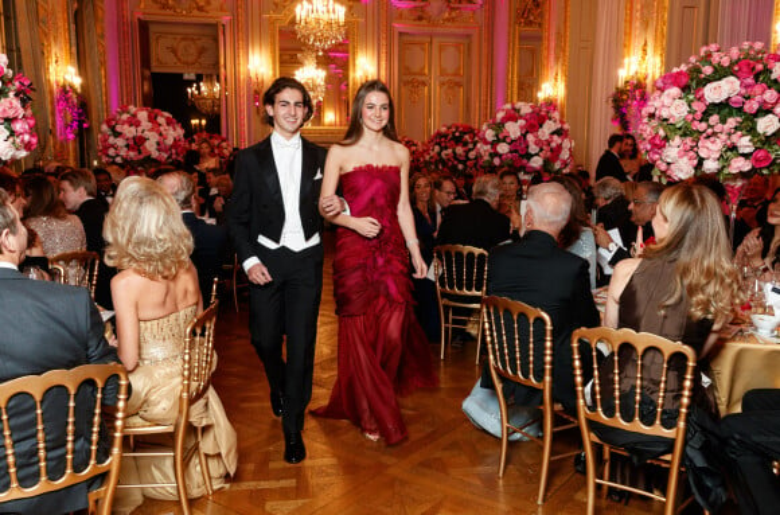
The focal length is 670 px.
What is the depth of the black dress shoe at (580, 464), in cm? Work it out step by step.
Edges: (581, 451), (583, 475)
True span across the line of sight ≈ 11.8 cm
Apparent span = sqrt((583 - 581)^2 + (475 - 451)^2) = 24 px
Distance from the camera = focal length * true span / apparent span = 670 * 11.8 / 24 = 329.4 cm
